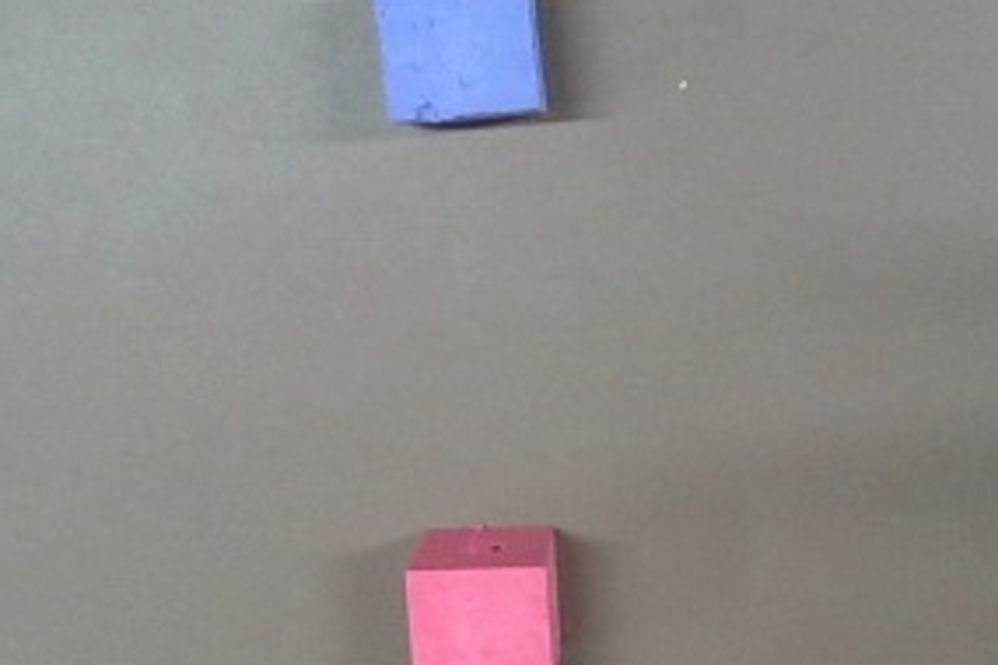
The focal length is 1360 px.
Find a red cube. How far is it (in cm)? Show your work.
Position in the image: (484, 614)
Edges: (408, 617), (562, 612)
Size in pixels = √((562 - 408)² + (617 - 612)²) = 154 px
Physical size ≈ 6.5 cm
Distance from the camera = focal length × physical size / size in pixels = 1360 × 6.5 / 154 = 57.4 cm
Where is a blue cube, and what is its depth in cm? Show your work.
Position in the image: (463, 47)
Edges: (380, 52), (540, 35)
Size in pixels = √((540 - 380)² + (52 - 35)²) = 161 px
Physical size ≈ 6.4 cm
Distance from the camera = focal length × physical size / size in pixels = 1360 × 6.4 / 161 = 54.1 cm
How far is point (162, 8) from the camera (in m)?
0.593
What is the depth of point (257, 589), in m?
0.632
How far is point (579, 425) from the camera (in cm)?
61.4
